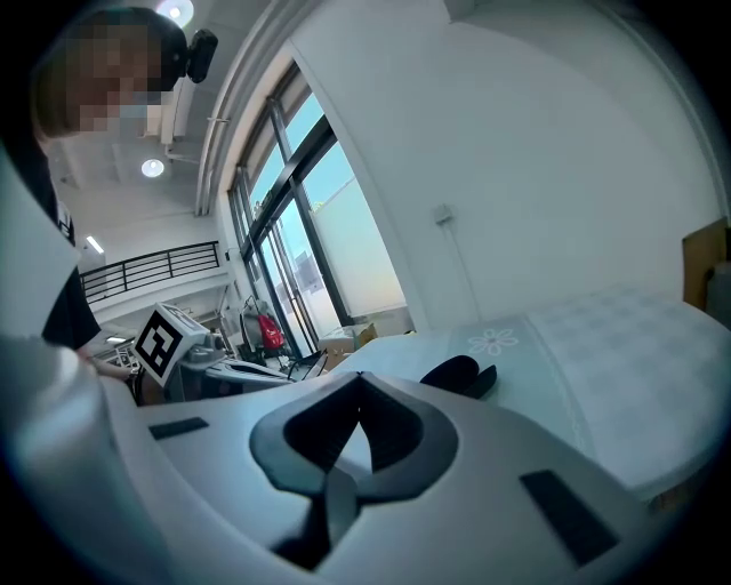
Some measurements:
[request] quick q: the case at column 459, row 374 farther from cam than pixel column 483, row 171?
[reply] no
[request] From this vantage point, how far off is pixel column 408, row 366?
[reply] Pixel column 408, row 366 sits about 1.7 feet away.
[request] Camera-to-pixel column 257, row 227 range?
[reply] Its depth is about 7.9 feet.
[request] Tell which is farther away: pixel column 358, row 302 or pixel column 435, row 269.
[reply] The more distant is pixel column 358, row 302.
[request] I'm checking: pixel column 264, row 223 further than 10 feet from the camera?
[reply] no
